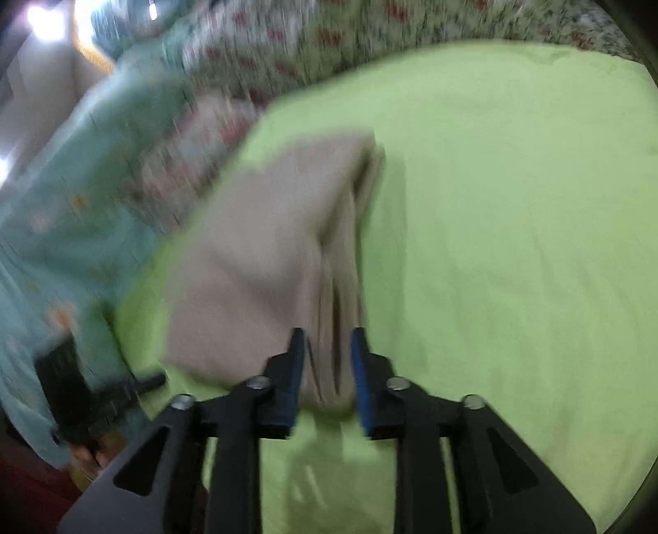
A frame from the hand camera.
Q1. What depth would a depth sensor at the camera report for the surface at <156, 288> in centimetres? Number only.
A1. 45.2

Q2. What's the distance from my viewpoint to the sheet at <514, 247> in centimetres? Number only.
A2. 13.5

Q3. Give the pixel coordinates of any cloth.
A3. <267, 267>

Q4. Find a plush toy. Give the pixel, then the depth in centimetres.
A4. Not found

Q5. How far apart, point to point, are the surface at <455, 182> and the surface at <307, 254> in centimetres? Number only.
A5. 13.8

